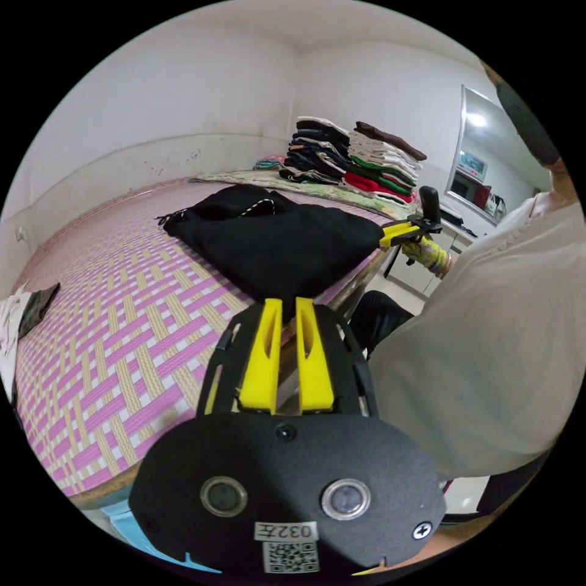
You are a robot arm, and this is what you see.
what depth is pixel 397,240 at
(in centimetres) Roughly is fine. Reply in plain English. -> Pixel 397,240 is at a depth of 28 centimetres.
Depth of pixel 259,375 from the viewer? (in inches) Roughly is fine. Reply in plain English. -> The distance between the lens and pixel 259,375 is 3 inches.
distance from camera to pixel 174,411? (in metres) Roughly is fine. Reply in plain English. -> Pixel 174,411 sits 0.09 metres from the camera.
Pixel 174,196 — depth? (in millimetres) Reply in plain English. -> From the lens, pixel 174,196 is about 683 millimetres away.
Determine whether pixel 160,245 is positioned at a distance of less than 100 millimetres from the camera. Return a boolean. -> False
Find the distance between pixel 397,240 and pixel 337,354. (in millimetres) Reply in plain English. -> The direct distance between pixel 397,240 and pixel 337,354 works out to 297 millimetres.
